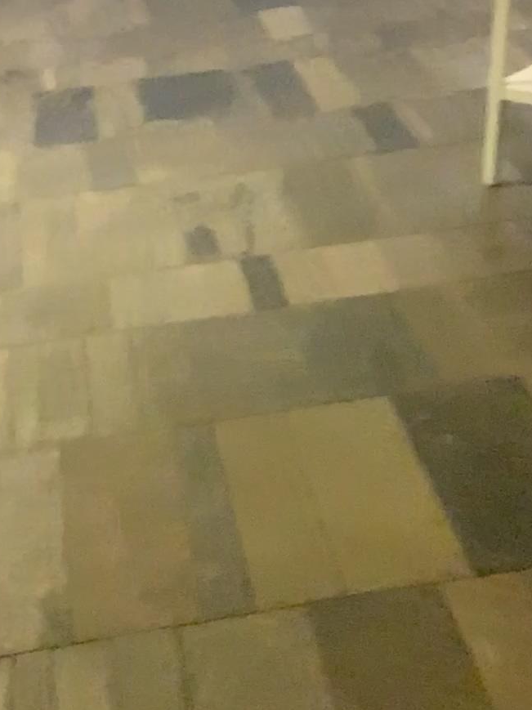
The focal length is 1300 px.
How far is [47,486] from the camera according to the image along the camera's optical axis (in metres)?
2.53

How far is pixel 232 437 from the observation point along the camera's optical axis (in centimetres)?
262

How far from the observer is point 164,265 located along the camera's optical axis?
334cm

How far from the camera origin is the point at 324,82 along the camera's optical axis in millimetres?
4481

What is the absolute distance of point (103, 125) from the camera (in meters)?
4.29

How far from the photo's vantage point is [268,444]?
259 cm

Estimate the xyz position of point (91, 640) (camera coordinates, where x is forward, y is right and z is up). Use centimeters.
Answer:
(214, -29, -47)

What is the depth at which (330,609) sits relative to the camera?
216 centimetres

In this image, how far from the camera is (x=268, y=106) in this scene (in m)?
4.32

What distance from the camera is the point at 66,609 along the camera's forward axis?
2.21m

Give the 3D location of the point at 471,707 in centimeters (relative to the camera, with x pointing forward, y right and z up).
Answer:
(195, 30, -52)

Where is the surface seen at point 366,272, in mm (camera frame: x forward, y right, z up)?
(3225, 249, 205)
